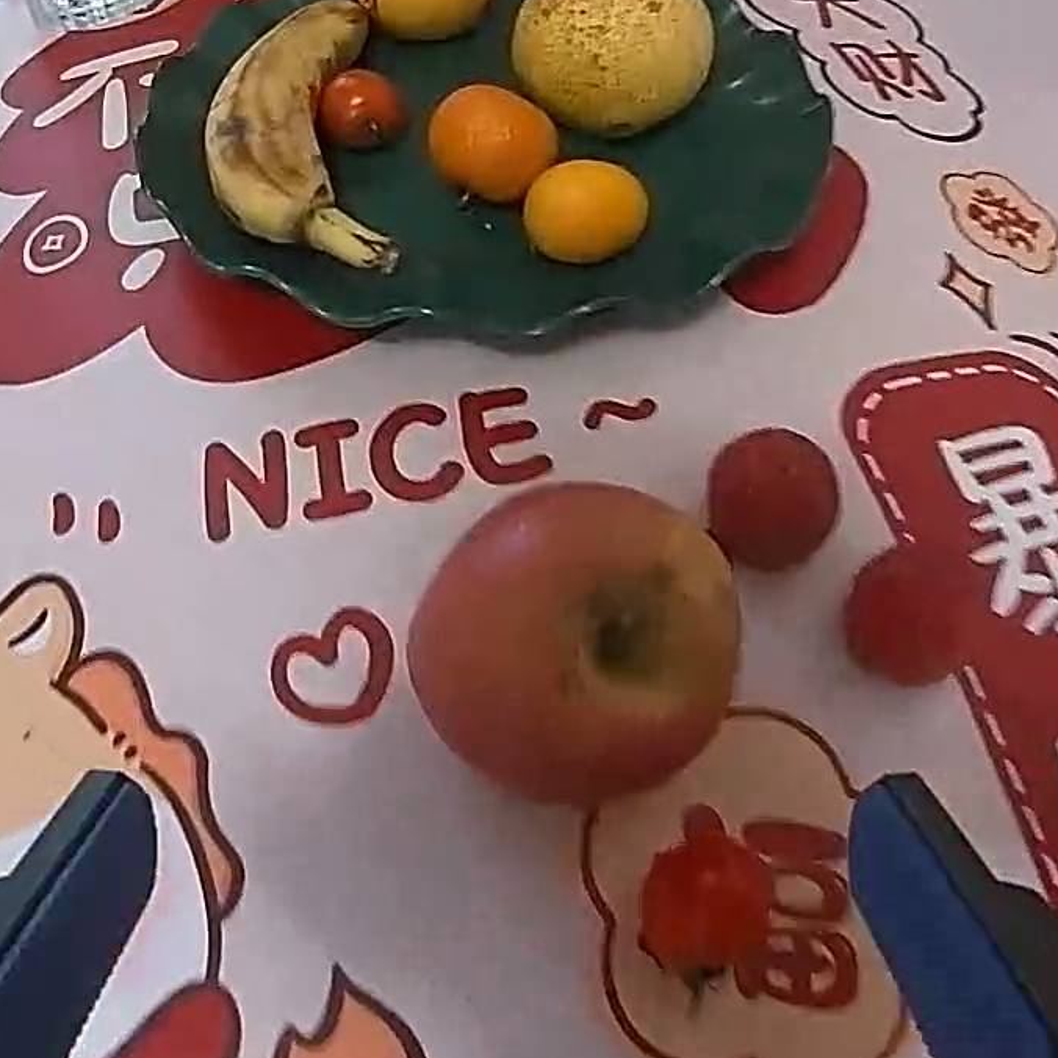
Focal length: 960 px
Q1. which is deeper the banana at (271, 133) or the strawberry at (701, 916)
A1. The banana

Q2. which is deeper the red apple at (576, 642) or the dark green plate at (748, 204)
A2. The dark green plate

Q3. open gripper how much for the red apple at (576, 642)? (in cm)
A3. 5.9 cm

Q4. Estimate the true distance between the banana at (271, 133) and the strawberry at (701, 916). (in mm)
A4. 237 mm

